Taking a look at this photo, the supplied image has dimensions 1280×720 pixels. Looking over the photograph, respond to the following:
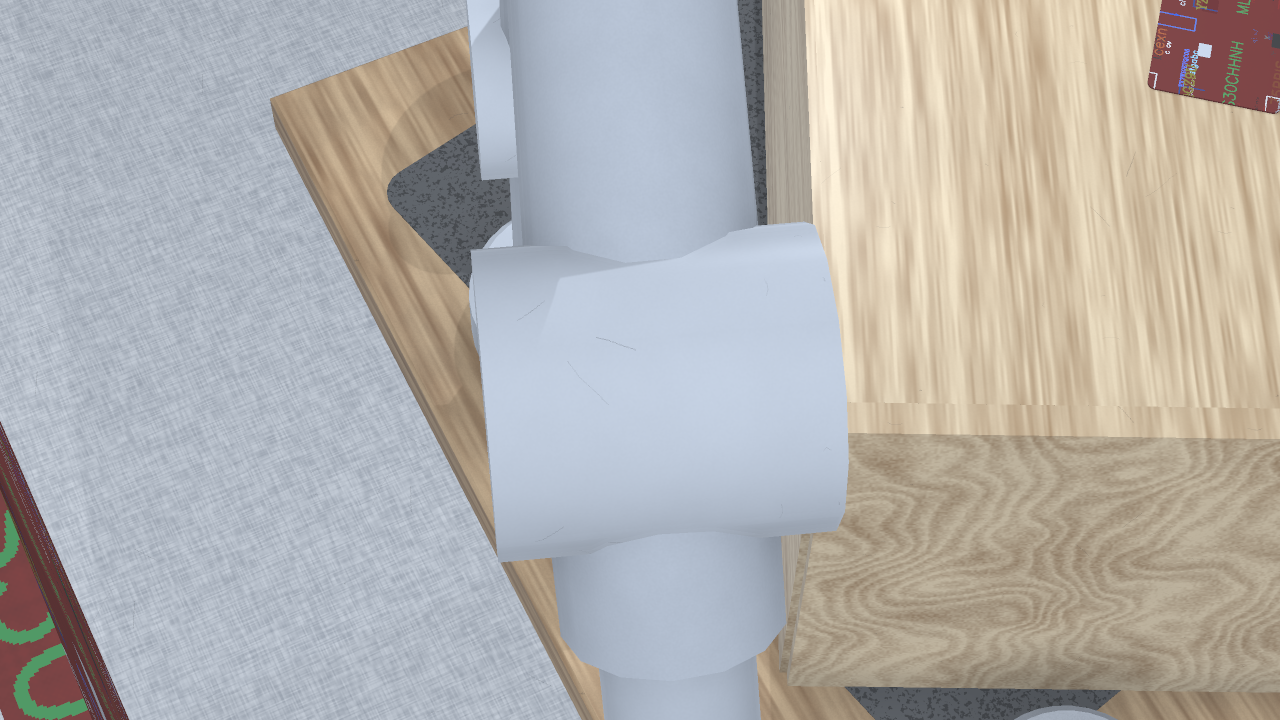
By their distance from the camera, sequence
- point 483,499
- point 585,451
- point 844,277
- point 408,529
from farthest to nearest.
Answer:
point 408,529 > point 483,499 > point 844,277 > point 585,451

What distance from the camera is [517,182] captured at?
3.358 feet

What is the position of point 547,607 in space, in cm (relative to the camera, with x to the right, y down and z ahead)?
(-4.3, 11.4, 107.0)

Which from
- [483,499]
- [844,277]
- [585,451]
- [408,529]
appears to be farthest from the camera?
[408,529]

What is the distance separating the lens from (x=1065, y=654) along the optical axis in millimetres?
1020

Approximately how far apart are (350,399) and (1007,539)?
112.3cm

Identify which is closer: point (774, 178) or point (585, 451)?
point (585, 451)

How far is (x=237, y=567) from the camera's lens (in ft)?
6.21

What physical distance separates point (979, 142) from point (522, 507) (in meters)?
0.41

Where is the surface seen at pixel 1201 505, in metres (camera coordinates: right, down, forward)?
(0.218, 0.056, 0.902)

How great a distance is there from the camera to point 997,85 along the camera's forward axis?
0.94 meters

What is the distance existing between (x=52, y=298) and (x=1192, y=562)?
131.8 centimetres

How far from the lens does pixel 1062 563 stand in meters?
0.94

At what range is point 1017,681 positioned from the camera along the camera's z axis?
104.5 cm

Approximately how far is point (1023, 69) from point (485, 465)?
0.33m

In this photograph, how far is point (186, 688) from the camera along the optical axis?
1.84m

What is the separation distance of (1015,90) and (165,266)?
1.24m

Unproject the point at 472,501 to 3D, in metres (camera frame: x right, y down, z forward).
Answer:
(-0.081, 0.068, 1.119)

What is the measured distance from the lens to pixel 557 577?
24.54 inches

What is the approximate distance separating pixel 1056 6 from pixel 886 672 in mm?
302

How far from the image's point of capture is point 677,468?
57.3 cm

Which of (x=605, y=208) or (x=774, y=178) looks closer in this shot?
(x=605, y=208)
